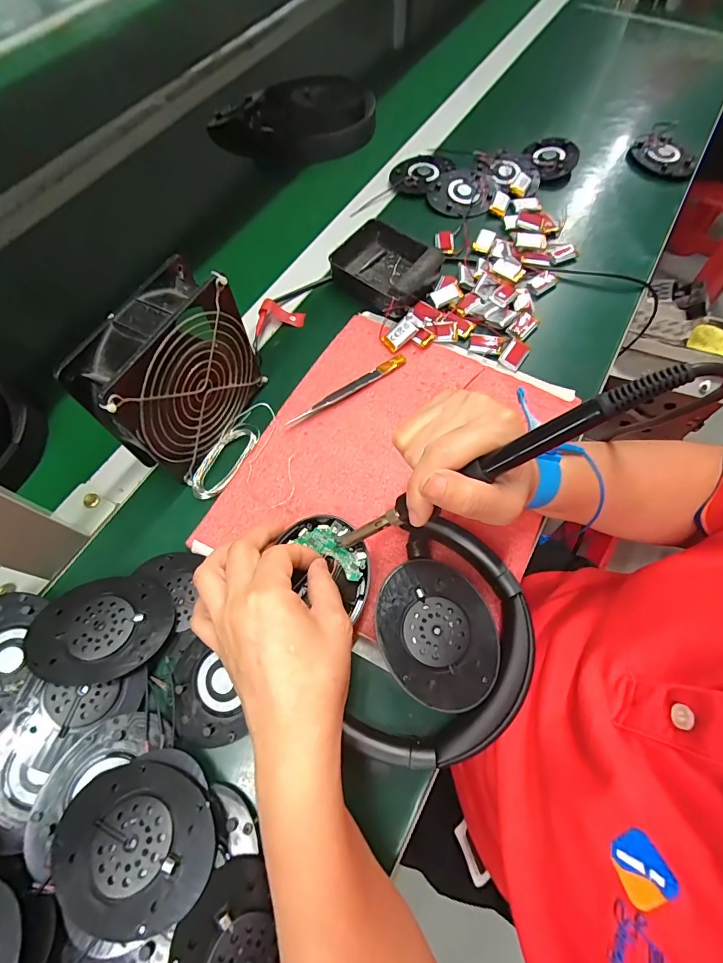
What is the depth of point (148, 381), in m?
0.290
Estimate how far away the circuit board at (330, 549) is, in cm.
29.8
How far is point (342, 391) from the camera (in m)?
0.369
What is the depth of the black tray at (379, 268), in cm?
43.1
